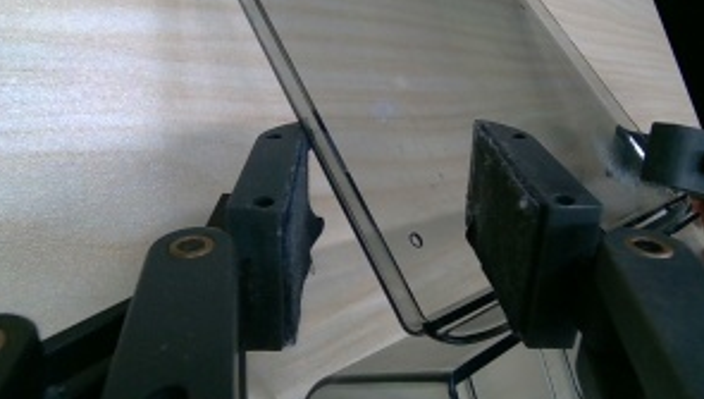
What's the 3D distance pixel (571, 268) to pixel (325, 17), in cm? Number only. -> 10.4
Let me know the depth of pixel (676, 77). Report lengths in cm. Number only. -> 45.6
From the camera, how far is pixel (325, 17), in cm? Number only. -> 14.8
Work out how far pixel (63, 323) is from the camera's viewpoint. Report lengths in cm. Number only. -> 8.8
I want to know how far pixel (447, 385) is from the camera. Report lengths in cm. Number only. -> 7.9
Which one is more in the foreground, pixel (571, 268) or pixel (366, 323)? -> pixel (571, 268)
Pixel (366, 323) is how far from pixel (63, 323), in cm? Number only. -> 7.0
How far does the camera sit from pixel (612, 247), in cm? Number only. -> 7.0
